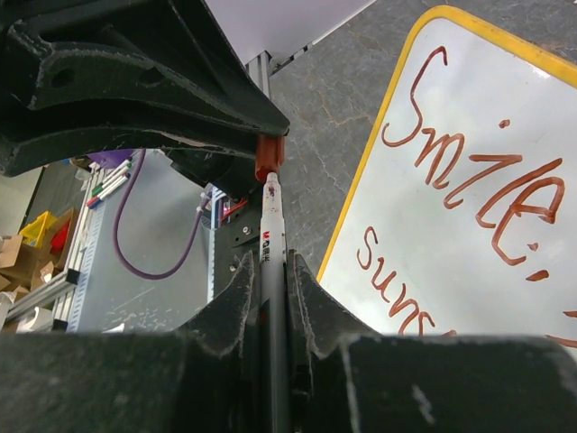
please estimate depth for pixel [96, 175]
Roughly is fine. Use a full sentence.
Pixel [96, 175] appears at a camera distance of 99 cm.
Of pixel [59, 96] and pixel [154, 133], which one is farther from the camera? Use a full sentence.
Measured from the camera, the farther of pixel [154, 133] and pixel [59, 96] is pixel [154, 133].
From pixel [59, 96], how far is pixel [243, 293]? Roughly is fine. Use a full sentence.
A straight line from pixel [59, 96] to pixel [243, 293] would be 8 cm long.
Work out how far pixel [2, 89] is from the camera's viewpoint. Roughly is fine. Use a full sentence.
The camera sees pixel [2, 89] at a depth of 11 cm.
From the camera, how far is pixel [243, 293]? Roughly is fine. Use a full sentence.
The distance between the lens and pixel [243, 293] is 10 cm.
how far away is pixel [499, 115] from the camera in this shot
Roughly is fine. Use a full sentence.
From the lens, pixel [499, 115] is about 18 cm away.
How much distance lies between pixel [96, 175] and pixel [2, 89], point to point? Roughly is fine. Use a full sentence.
The segment joining pixel [96, 175] and pixel [2, 89] has a length of 96 cm.
